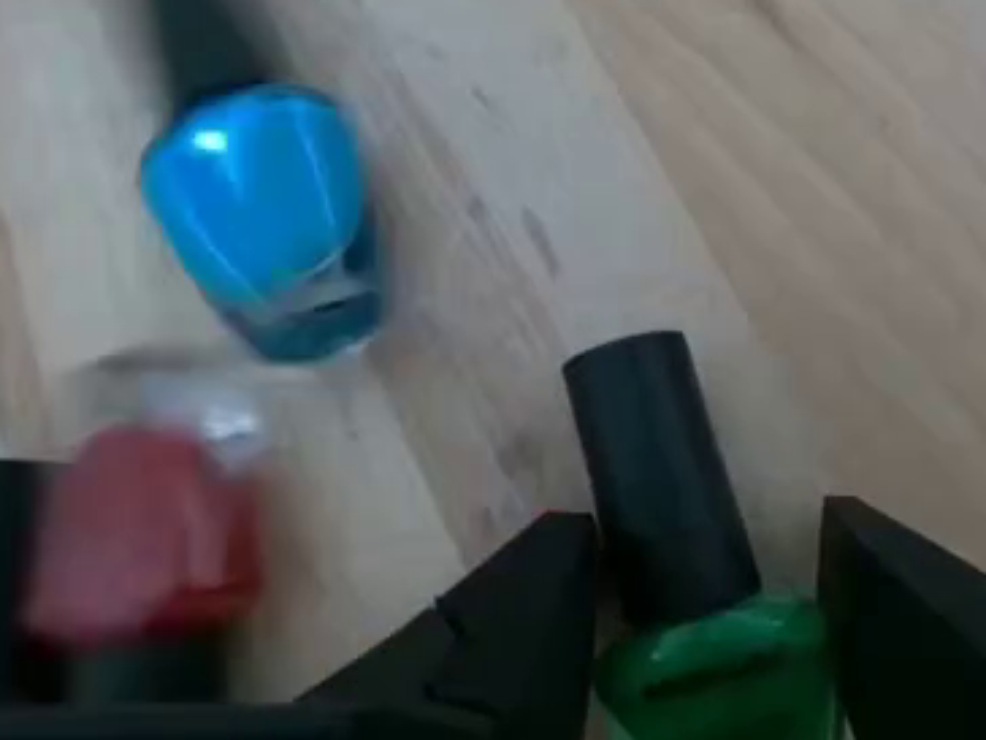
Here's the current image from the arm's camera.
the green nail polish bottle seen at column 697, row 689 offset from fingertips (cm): left 0 / down 1 / back 2
